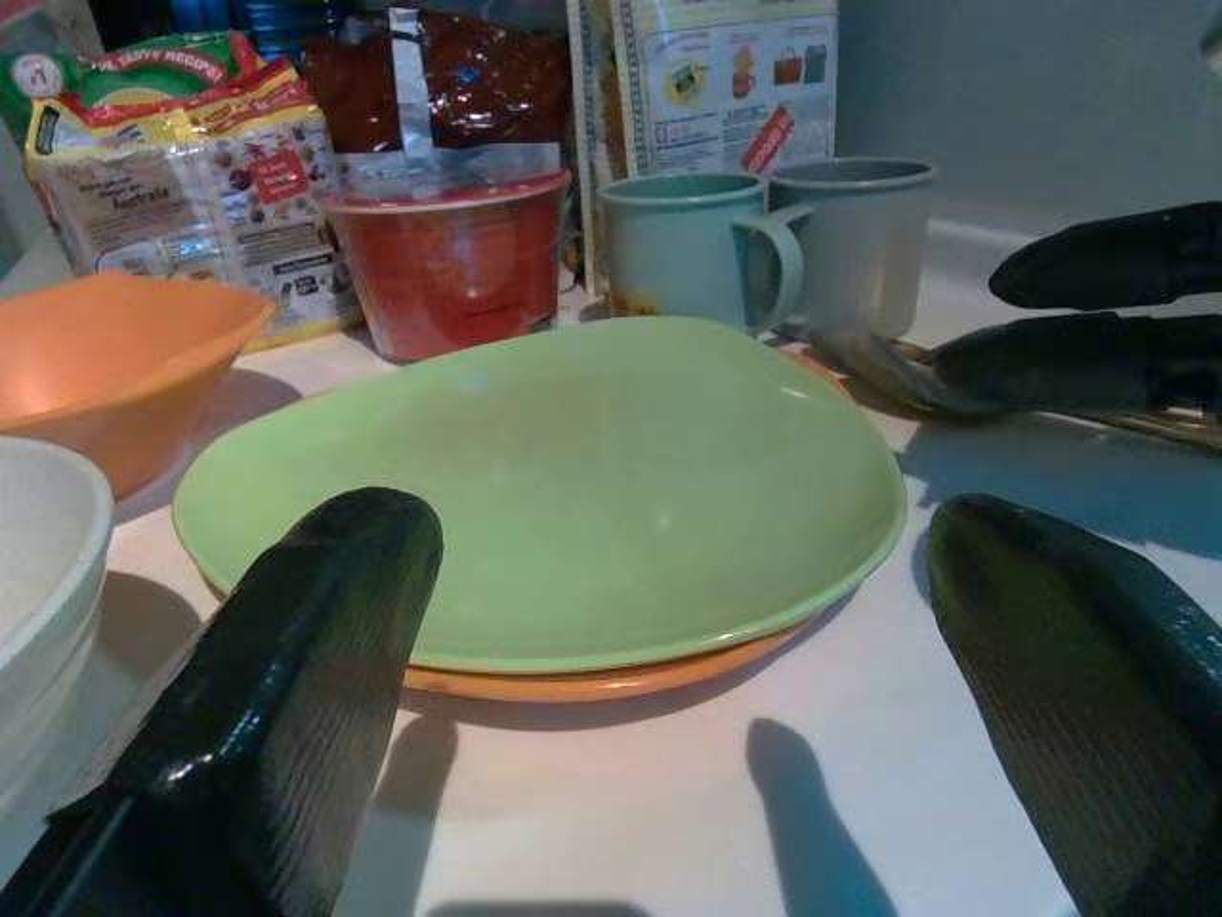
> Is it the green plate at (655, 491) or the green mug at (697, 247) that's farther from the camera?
That's the green mug.
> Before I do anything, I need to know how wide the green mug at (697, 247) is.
Maybe 9.6 centimetres.
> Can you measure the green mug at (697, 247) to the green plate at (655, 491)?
They're about 15.6 centimetres apart.
